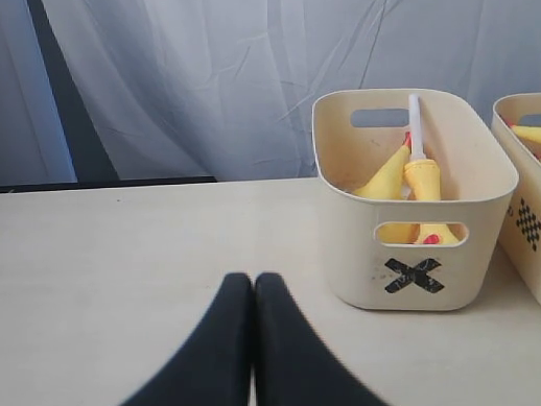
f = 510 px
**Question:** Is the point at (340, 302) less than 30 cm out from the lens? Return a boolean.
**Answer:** false

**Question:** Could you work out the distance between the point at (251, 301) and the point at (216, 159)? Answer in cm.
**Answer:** 85.4 cm

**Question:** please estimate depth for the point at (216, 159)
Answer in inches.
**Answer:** 37.2 in

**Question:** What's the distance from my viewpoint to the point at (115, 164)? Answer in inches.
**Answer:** 40.9 in

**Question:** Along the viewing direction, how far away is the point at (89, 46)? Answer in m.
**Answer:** 0.855 m

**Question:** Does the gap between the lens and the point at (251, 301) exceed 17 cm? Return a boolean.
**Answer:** false

